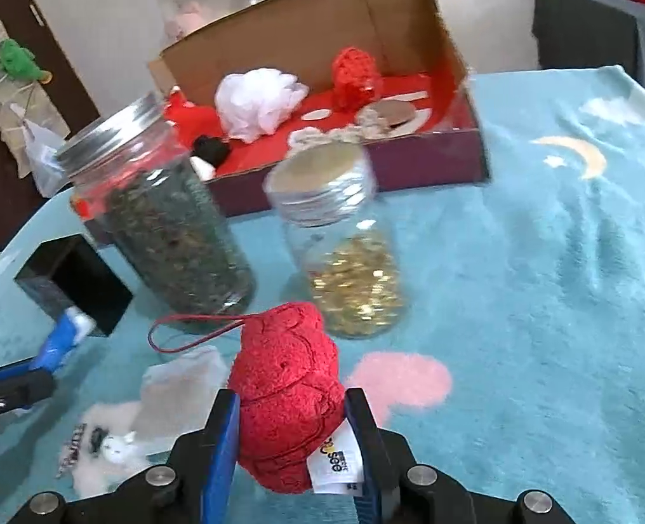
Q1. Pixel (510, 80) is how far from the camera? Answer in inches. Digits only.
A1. 14.2

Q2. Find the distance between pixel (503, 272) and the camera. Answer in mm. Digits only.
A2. 178

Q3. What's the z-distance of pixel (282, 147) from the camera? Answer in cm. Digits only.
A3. 36.4

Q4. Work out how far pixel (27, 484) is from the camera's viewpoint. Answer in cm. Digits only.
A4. 16.1

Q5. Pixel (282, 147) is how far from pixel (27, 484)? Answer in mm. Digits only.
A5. 348

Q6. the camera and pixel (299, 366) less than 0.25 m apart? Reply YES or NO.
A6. YES

